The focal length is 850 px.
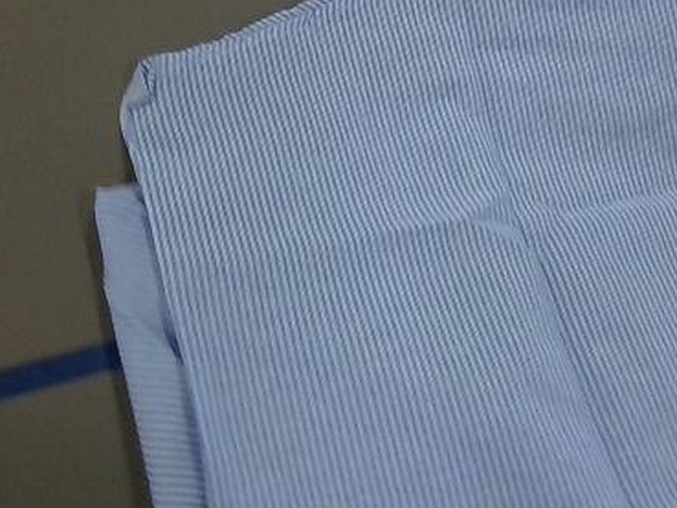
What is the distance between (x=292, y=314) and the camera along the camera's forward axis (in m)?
0.285

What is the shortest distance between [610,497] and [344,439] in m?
0.089

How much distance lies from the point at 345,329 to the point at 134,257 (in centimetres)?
7.4

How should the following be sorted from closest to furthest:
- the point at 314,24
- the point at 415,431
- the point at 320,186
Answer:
the point at 415,431 < the point at 320,186 < the point at 314,24

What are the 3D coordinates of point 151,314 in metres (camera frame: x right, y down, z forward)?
(-0.060, 0.019, 0.283)

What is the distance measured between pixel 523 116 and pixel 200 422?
0.534 ft

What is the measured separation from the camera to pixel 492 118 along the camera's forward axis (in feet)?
1.055

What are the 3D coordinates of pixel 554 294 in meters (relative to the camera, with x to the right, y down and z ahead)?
(0.077, 0.014, 0.301)

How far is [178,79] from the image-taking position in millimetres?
313

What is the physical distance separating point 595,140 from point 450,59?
65 mm

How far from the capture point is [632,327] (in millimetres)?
301

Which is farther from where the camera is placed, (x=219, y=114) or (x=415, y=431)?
(x=219, y=114)

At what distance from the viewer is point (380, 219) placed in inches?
11.86

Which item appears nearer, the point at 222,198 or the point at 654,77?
the point at 222,198

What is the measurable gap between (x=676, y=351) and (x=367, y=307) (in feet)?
0.369

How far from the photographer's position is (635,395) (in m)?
0.293

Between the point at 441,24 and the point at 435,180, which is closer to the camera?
the point at 435,180

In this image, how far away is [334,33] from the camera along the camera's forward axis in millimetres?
326

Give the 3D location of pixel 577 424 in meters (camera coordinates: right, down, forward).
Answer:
(0.080, 0.057, 0.285)

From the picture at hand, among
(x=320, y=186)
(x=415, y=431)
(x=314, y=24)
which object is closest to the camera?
(x=415, y=431)

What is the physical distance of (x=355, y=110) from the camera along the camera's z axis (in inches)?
12.41

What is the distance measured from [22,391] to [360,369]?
0.346 ft

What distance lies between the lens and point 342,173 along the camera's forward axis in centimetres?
30.6
